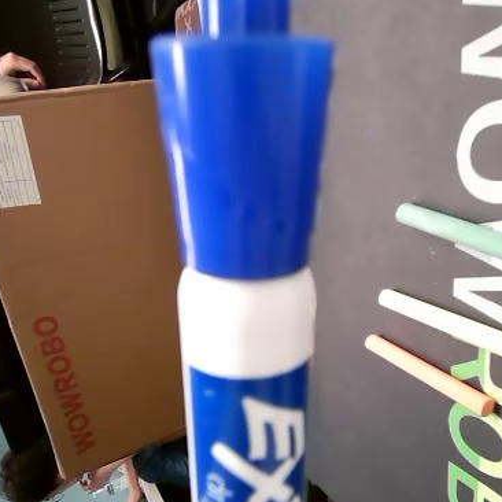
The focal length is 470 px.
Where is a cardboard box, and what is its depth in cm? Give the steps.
Pixel: (67, 277)
Edge pixels: (45, 90), (104, 464)
Size in pixels = sqrt((104 - 45)^2 + (464 - 90)^2) = 379 px
Real size: about 37.9 cm
Distance from the camera = focal length * real size / size in pixels = 470 * 37.9 / 379 = 47.0 cm
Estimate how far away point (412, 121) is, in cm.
21.6
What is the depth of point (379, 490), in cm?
32.8
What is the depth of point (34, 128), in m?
0.425
